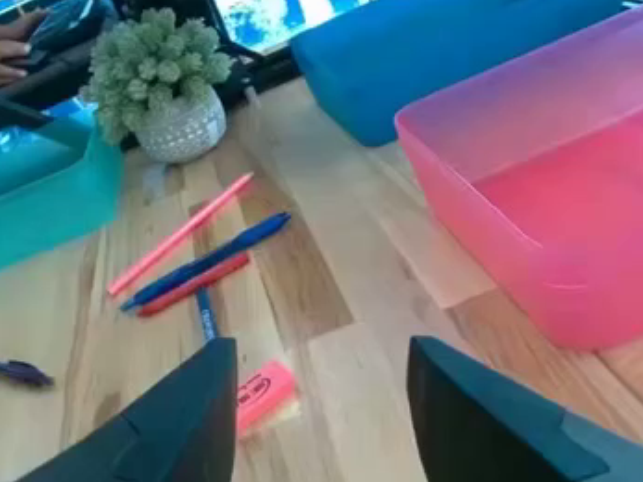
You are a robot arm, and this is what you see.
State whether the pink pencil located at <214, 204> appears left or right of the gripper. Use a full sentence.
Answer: From the hand's current position, the pink pencil located at <214, 204> is to the left.
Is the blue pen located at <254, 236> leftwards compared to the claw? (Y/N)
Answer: Y
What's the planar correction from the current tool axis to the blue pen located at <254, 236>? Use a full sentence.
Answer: To center the blue pen located at <254, 236> on the tool axis, the gripper moves 0.024 metres left and 0.084 metres down.
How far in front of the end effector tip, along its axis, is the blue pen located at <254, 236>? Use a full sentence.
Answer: Along the tool axis, the blue pen located at <254, 236> sits beyond the tool tip by 0.325 metres.
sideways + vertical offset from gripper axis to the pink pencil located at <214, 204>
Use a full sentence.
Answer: The sideways and vertical offset from the gripper's axis to the pink pencil located at <214, 204> is 0.062 metres left and 0.081 metres down.
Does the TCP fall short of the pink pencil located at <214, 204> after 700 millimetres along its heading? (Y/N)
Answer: N
